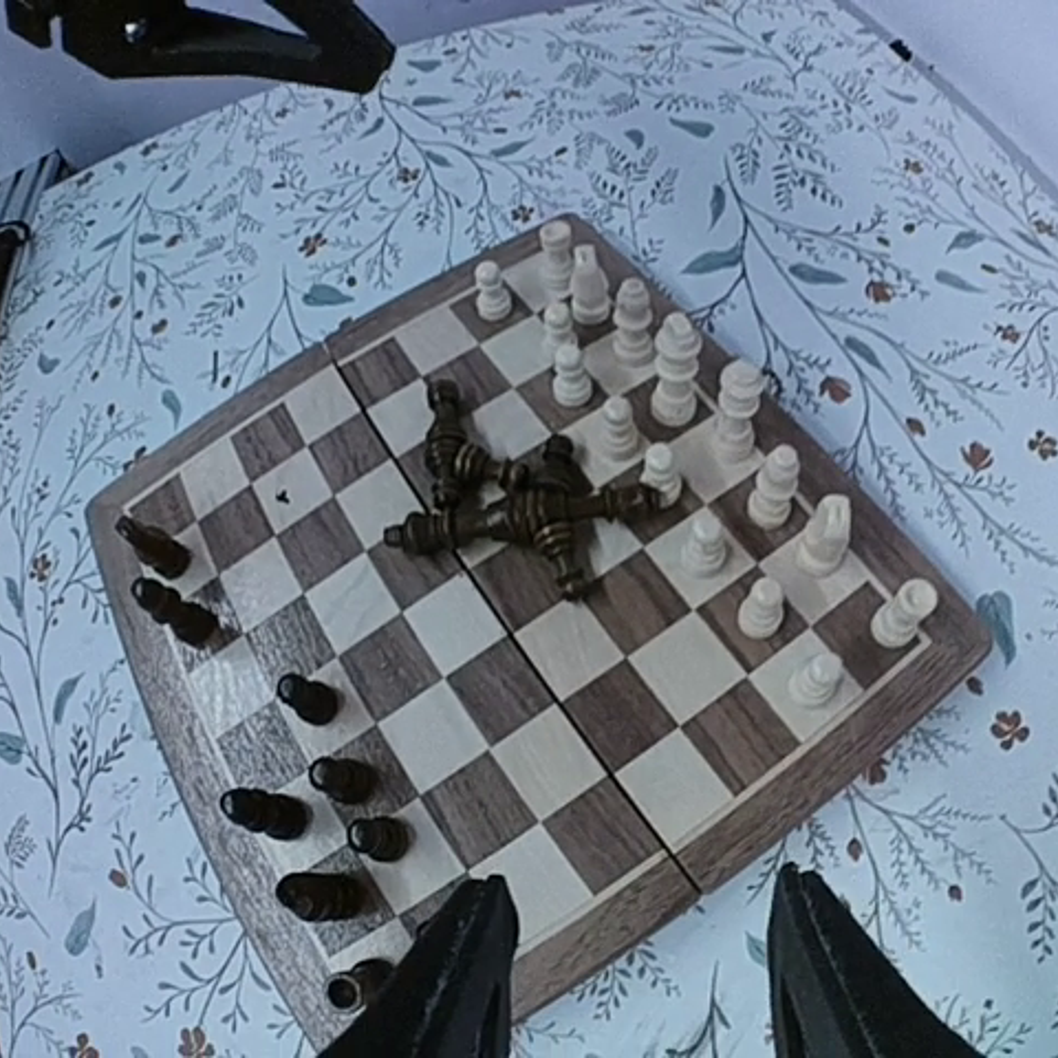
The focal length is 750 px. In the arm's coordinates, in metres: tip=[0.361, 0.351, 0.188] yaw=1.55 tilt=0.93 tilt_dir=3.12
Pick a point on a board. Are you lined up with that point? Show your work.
Board: pixel (607, 750)
Going straight down, the gripper lands at: (633, 900)
Offset right in the image ≈ -0.008 m
Offset up in the image ≈ 0.051 m
Image right, in the arm's axes = (cos(yaw), sin(yaw)) = (cos(1.55), sin(1.55)) = (0.021, 1.000)
Image up, in the arm's axes = (-sin(yaw), cos(yaw)) = (-1.000, 0.021)
Move = offset right × image right + offset up × image up = -0.008 × (0.021, 1.000) + 0.051 × (-1.000, 0.021) = (-0.051, -0.007) m
Target = tip + move = (0.361, 0.351) + (-0.051, -0.007) = (0.310, 0.344) m
Distance to move = √((-0.051)² + (-0.007)²) = 0.051 m
Lined up (within 0.02 m)? 0.051 ≥ 0.02, so no
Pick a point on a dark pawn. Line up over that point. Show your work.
Dark pawn: pixel (278, 816)
Going straight down, the gripper lands at: (633, 900)
Offset right in the image ≈ -0.116 m
Offset up in the image ≈ 0.022 m
Image right, in the arm's axes = (cos(yaw), sin(yaw)) = (cos(1.55), sin(1.55)) = (0.021, 1.000)
Image up, in the arm's axes = (-sin(yaw), cos(yaw)) = (-1.000, 0.021)
Move = offset right × image right + offset up × image up = -0.116 × (0.021, 1.000) + 0.022 × (-1.000, 0.021) = (-0.024, -0.116) m
Target = tip + move = (0.361, 0.351) + (-0.024, -0.116) = (0.337, 0.235) m
Distance to move = √((-0.024)² + (-0.116)²) = 0.118 m
Lined up before moving (within 0.02 m)? 0.118 ≥ 0.02, so no
